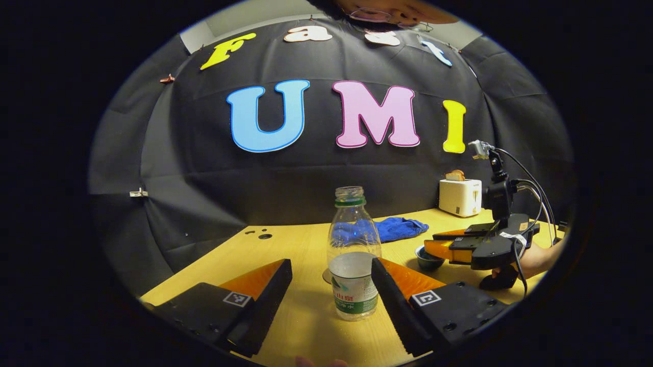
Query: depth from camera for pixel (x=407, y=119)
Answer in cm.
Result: Looks like 57.0 cm.
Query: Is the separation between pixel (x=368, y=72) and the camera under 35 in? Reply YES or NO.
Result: YES
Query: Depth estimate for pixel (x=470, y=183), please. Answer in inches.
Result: The camera is 19.5 in from pixel (x=470, y=183).
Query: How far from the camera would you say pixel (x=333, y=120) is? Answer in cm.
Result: Around 55.1 cm.
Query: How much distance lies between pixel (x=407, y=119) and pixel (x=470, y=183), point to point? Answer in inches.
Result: I'd say 15.9 in.
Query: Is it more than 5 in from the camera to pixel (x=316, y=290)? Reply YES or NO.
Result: YES
